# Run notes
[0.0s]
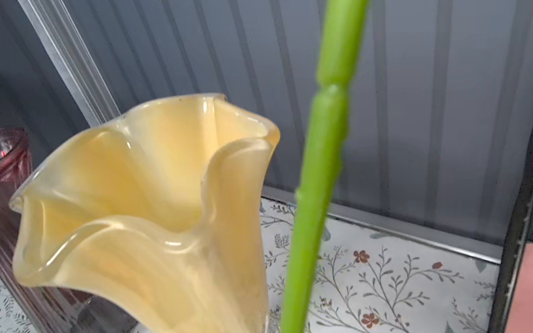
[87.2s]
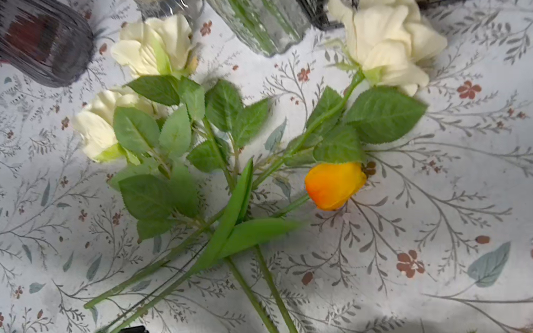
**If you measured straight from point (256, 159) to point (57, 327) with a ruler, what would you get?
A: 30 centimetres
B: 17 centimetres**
A: 30 centimetres

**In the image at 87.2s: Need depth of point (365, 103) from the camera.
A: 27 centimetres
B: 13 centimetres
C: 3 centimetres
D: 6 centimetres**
A: 27 centimetres

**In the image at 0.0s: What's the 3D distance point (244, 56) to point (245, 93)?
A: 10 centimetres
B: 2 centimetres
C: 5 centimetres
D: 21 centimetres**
C: 5 centimetres

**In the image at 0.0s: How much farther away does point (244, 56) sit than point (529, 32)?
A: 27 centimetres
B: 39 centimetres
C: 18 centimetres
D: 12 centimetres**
C: 18 centimetres

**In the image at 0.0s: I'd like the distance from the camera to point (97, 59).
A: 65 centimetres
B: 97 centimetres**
A: 65 centimetres

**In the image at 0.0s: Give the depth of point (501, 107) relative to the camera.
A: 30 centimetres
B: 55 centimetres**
A: 30 centimetres

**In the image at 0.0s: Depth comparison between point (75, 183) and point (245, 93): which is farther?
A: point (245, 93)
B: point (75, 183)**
A: point (245, 93)

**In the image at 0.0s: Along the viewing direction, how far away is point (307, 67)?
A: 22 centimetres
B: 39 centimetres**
B: 39 centimetres

